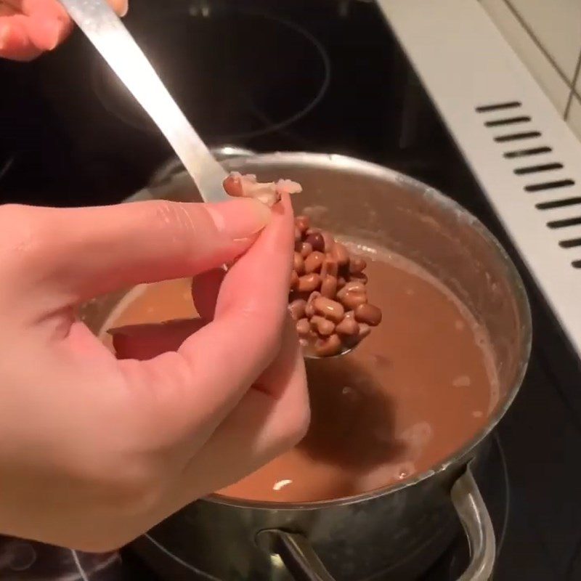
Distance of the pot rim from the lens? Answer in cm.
60.4
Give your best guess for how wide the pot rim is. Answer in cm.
16.9
